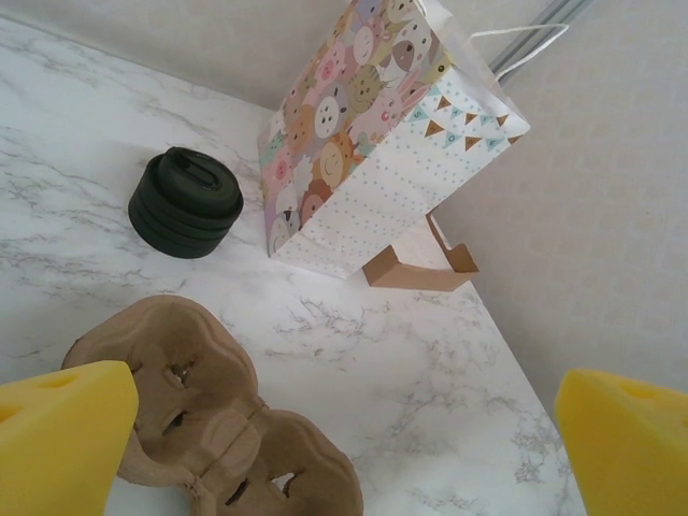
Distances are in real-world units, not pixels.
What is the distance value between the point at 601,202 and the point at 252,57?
1.946ft

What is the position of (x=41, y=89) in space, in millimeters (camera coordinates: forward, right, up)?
(393, -284, 157)

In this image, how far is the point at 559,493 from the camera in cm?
56.0

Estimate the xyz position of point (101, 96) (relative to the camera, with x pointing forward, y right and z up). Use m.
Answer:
(0.438, -0.253, 0.168)

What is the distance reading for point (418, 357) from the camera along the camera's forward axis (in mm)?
533

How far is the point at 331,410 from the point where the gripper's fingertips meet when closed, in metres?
0.33

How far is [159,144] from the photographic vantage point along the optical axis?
1.488 feet

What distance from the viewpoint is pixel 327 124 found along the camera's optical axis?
16.82 inches

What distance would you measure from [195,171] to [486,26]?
591mm

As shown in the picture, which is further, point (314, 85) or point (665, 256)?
point (665, 256)

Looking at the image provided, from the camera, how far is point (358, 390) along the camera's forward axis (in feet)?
1.42

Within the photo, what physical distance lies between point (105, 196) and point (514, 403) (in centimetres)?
59.0

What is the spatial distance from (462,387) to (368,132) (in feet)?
1.20

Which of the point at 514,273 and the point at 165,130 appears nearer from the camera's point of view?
the point at 165,130

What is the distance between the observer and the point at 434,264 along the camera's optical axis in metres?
0.66

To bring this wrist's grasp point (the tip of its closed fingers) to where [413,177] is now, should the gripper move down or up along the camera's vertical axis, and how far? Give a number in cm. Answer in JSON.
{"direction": "up", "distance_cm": 10.3}

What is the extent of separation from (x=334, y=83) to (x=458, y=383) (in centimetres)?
40.2

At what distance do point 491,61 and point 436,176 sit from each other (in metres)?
0.52

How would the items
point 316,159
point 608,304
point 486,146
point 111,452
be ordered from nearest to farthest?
point 111,452, point 486,146, point 316,159, point 608,304

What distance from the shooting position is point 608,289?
0.67m

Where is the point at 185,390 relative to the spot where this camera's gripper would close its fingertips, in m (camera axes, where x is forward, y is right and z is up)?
(0.205, -0.114, -0.067)

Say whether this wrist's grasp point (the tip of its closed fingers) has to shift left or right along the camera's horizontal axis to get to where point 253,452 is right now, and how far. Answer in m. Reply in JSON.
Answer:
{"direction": "left", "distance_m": 0.058}

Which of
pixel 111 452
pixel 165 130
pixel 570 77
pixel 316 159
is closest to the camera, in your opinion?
pixel 111 452

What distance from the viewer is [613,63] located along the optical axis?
679mm

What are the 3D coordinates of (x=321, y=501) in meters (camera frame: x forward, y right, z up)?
(0.300, -0.015, -0.176)

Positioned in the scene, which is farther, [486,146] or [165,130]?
[165,130]

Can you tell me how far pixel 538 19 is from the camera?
28.86 inches
